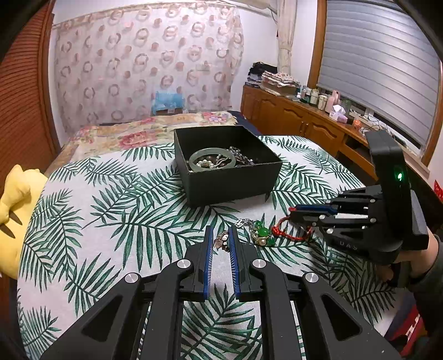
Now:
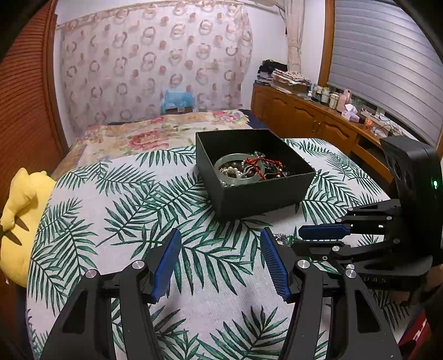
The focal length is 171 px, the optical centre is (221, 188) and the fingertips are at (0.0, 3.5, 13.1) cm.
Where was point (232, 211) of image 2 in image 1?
[200, 197]
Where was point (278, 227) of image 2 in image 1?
[246, 213]
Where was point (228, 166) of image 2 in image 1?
[203, 159]
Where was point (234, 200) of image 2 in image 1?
[201, 186]
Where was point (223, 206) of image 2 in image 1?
[190, 192]
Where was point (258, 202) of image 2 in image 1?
[225, 189]
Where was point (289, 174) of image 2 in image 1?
[255, 163]
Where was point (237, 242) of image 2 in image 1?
[205, 225]
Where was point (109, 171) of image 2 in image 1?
[97, 165]
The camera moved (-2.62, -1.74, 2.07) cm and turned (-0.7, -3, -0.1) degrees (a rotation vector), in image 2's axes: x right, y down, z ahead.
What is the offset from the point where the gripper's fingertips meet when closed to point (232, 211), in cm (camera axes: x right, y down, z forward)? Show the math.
In image 1: (200, 197)
Lens distortion: small
Corrected for the turn = (200, 197) rotated by (0.7, 3, 0.1) degrees = (209, 195)
Disparity in x = 209 − 232 = -23 px
Pixels from centre = 209 − 221 = -12 px
Depth = (focal length × move right − pixels from centre × move ahead) / disparity = (171 × (-2.62) − (-12) × 2.07) / (-23) = (-448.02 − (-24.84)) / (-23) = -423.18 / (-23) = 18.4 cm
Right of the camera = (x − centre x) × depth / focal length = (232 − 221) × 18.4 / 171 = 1.2 cm
Down from the camera = (y − centre y) × depth / focal length = (211 − 188) × 18.4 / 171 = 2.5 cm
From the fingertips = (right, down, depth) − fingertips = (1.2, 2.5, 18.4) − (0.0, 3.5, 13.1) = (1.2, -1.0, 5.3) cm
Would closing now pinch that exact spot? no
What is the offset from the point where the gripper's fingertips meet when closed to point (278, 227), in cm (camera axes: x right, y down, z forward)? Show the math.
In image 1: (246, 213)
Lens distortion: too large to triangulate
Depth ≈ 19.7 cm
Right of the camera ≈ 7.0 cm
Down from the camera ≈ 4.7 cm
From the fingertips = (right, down, depth) − fingertips = (7.0, 4.7, 19.7) − (0.0, 3.5, 13.1) = (7.0, 1.2, 6.6) cm
Would closing now pinch that exact spot? no
